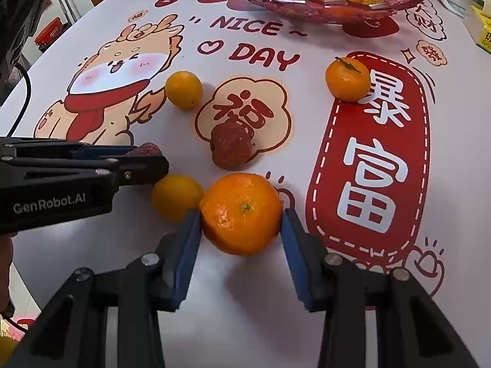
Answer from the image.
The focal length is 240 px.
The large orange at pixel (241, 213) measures 4.1 centimeters across.
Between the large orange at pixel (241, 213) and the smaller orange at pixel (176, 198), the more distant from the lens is the smaller orange.
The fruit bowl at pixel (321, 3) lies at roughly 15.9 centimeters from the camera.
